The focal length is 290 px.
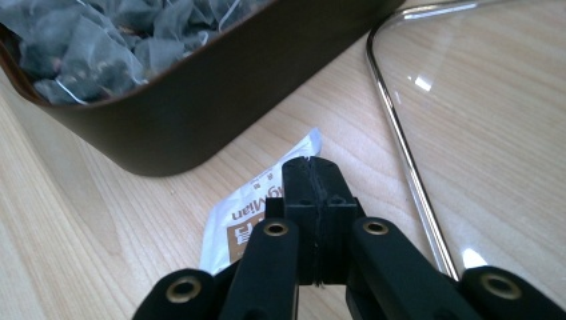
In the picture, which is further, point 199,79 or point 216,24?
point 216,24

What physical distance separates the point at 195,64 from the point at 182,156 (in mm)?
52

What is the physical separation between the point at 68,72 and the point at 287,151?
11.0 centimetres

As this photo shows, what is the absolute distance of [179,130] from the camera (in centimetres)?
13.2

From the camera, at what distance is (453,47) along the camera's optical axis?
0.597 ft

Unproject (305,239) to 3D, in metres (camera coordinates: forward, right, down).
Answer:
(0.078, 0.006, 0.021)

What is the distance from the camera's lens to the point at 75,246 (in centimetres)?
14.9

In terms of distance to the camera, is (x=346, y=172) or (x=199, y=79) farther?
(x=346, y=172)

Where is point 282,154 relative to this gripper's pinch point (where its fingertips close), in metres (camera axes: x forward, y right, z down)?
(0.048, -0.009, -0.010)

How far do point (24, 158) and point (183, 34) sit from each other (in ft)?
0.426

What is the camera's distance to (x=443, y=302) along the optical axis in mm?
48

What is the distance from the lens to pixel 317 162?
0.370ft

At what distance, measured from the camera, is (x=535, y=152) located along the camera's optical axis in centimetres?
14.5

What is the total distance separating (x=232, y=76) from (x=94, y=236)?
0.110m

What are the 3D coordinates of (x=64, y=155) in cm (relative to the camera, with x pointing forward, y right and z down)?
(17.5, -13.3, -0.3)

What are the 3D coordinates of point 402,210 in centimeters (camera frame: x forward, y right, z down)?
(13.9, 5.8, 2.4)

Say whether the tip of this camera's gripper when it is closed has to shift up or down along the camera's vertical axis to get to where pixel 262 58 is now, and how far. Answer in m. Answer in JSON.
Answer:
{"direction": "up", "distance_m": 0.055}

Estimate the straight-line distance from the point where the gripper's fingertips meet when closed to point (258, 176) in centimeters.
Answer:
4.7

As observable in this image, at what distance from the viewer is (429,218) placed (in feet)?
0.447

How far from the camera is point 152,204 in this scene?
155 mm

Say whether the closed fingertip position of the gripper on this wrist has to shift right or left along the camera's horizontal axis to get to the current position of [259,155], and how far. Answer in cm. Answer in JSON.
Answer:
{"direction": "left", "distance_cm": 2.1}

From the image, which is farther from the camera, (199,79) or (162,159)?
(162,159)

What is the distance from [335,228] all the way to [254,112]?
0.332 feet

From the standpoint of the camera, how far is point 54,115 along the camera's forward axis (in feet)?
0.371

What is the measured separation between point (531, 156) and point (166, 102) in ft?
0.575
